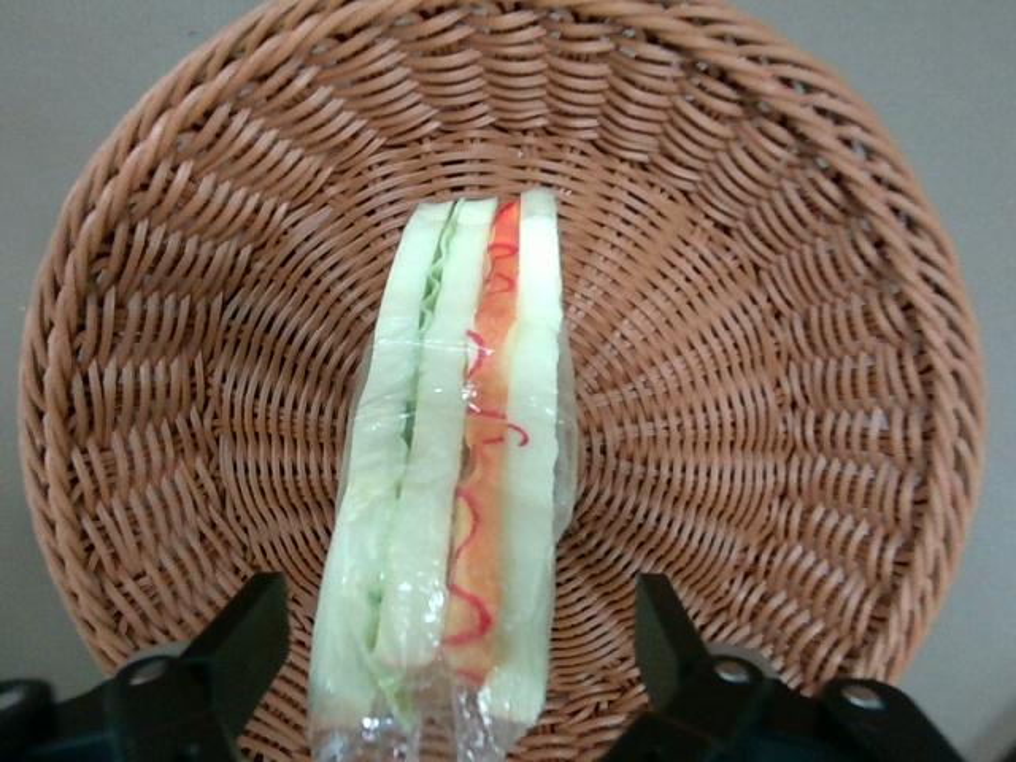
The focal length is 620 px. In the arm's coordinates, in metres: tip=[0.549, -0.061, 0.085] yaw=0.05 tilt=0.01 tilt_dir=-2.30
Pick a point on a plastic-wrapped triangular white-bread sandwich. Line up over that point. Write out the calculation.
Plastic-wrapped triangular white-bread sandwich: pixel (451, 475)
Where the gripper would land: (466, 586)
Offset right in the picture ≈ -0.001 m
Offset up in the picture ≈ 0.037 m
Picture right, in the arm's axes = (cos(yaw), sin(yaw)) = (cos(0.05), sin(0.05)) = (0.999, 0.050)
Picture up, in the arm's axes = (-sin(yaw), cos(yaw)) = (-0.050, 0.999)
Move = offset right × picture right + offset up × picture up = -0.001 × (0.999, 0.050) + 0.037 × (-0.050, 0.999) = (-0.003, 0.037) m
Goal = tip + move = (0.549, -0.061) + (-0.003, 0.037) = (0.546, -0.024) m
Distance to move = √((-0.003)² + 0.037²) = 0.037 m
Lined up before moving (within 0.02 m)? 0.037 ≥ 0.02, so no
